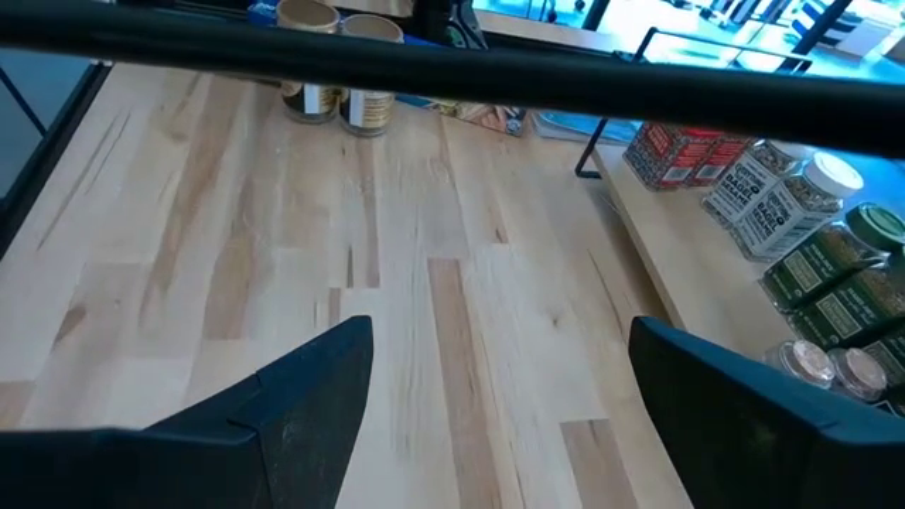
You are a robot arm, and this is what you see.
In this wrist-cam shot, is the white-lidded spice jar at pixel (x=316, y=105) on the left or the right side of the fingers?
Left.
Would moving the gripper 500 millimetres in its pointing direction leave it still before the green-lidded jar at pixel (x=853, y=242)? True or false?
False.
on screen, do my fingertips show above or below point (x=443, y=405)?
Above.
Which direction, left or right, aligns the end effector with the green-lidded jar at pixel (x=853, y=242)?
Right.
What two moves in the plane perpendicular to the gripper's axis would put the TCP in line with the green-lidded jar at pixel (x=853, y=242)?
Right by 308 millimetres; down by 62 millimetres.
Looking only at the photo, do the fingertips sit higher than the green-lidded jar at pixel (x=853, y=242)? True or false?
False.
